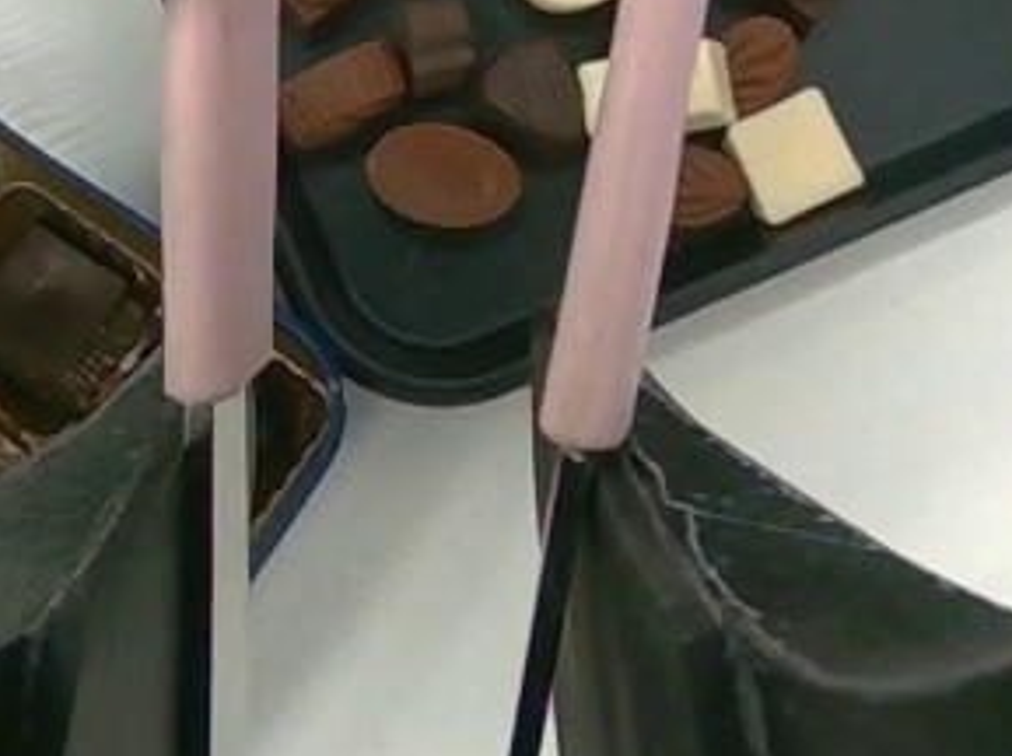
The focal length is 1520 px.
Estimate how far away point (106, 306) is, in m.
0.343
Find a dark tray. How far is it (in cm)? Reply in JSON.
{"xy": [985, 50], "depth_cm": 40.5}
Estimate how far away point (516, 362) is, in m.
0.353
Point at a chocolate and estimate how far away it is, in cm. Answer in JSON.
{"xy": [449, 187], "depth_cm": 36.5}
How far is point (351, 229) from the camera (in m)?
0.375
